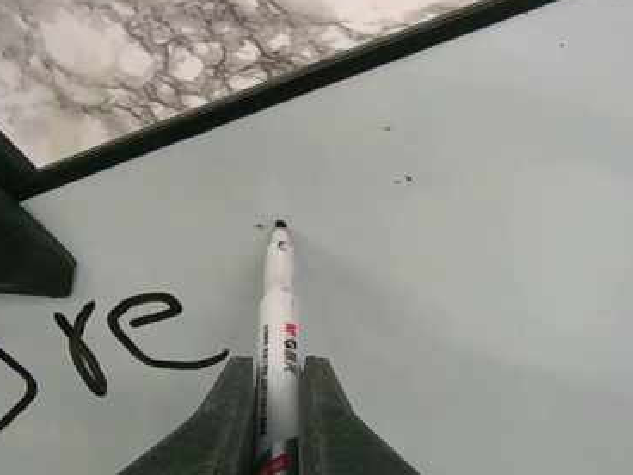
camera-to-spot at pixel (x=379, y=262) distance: 194 millimetres
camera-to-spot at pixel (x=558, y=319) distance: 207 millimetres
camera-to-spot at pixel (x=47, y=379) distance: 203 millimetres
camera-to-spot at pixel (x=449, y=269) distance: 197 millimetres
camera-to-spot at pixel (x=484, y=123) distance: 179 millimetres
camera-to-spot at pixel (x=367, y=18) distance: 478 millimetres
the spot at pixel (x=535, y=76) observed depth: 174 millimetres
